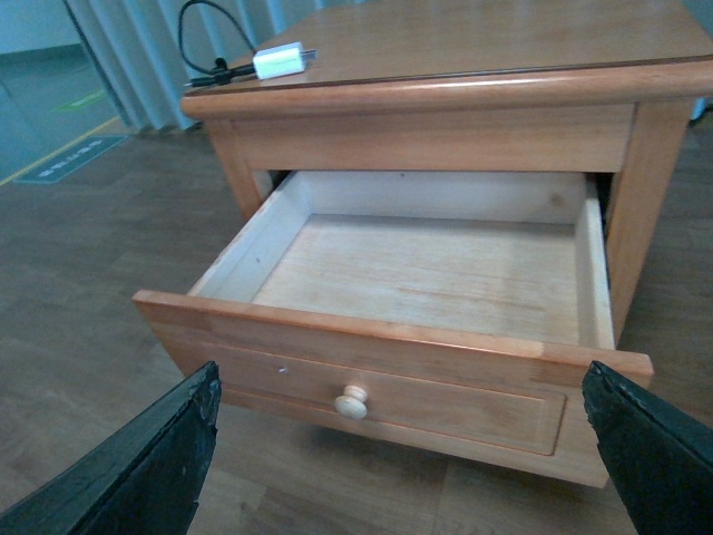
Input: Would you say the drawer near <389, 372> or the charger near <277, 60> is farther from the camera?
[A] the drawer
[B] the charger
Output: [B]
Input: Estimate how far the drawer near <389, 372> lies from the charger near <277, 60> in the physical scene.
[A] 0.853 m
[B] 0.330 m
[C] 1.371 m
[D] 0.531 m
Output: [B]
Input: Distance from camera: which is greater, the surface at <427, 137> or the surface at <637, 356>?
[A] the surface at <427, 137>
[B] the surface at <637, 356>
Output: [A]
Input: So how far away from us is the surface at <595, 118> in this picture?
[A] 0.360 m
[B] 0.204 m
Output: [A]
